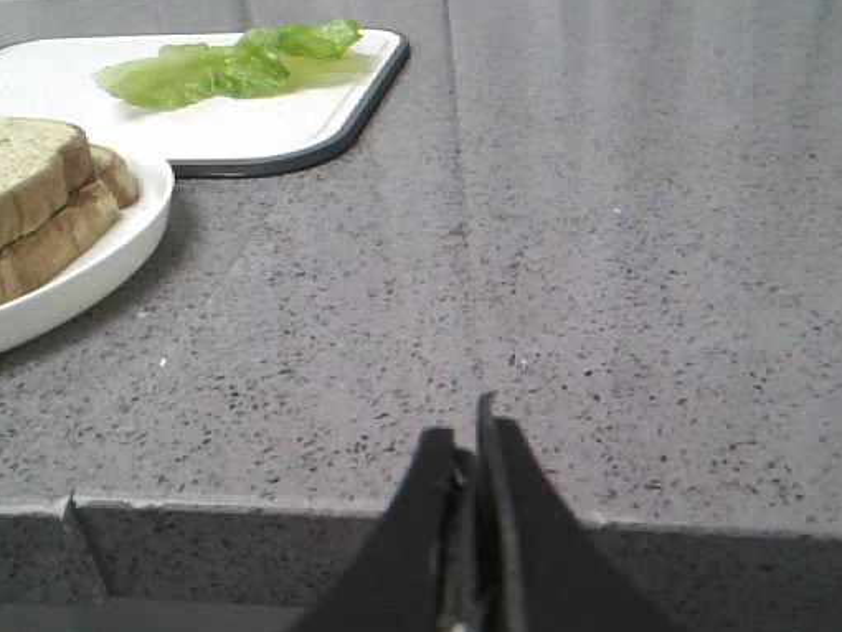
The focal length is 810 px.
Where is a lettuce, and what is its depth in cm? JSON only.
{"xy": [182, 76], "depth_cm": 47.0}
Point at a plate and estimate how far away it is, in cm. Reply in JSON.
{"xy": [122, 249], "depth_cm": 28.2}
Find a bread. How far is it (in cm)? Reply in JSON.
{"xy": [5, 169], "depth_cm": 30.5}
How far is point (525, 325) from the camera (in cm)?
26.5
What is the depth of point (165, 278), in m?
0.307
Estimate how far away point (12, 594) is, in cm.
22.1
